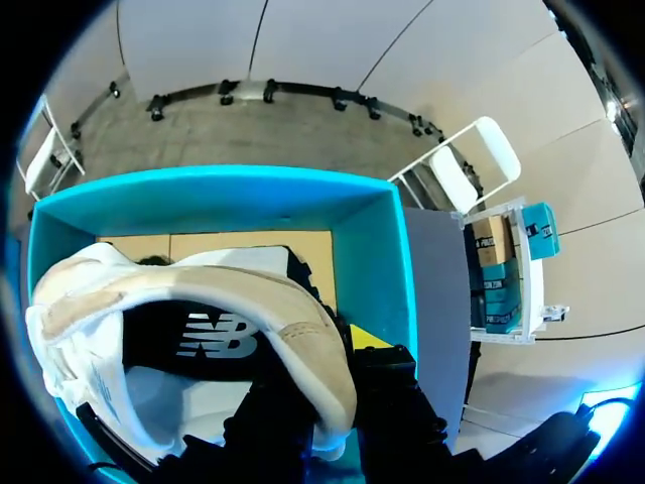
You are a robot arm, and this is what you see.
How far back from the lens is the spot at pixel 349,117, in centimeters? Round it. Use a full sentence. In camera coordinates, the spot at pixel 349,117 has a depth of 138 centimeters.
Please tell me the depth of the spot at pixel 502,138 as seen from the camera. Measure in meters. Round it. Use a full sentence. The range from the camera to the spot at pixel 502,138 is 0.84 meters.
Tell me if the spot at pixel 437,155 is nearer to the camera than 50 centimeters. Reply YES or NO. NO.
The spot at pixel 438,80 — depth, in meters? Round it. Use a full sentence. The camera sees the spot at pixel 438,80 at a depth of 1.13 meters.
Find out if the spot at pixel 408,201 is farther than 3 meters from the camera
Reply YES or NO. NO.
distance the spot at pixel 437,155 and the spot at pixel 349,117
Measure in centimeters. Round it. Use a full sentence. Measured point to point, the spot at pixel 437,155 and the spot at pixel 349,117 are 76 centimeters apart.
